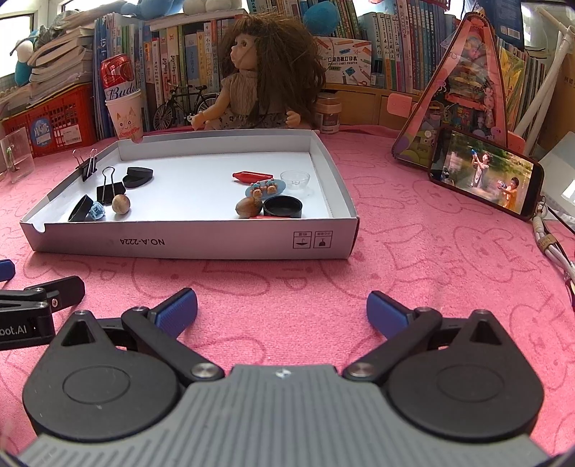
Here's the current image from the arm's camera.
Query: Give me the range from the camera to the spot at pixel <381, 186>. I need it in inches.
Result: 11.6
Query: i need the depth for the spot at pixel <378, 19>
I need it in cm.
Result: 38.7
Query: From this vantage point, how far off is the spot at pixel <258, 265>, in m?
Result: 0.185
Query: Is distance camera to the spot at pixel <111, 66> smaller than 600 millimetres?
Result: yes
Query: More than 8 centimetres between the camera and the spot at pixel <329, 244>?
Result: yes
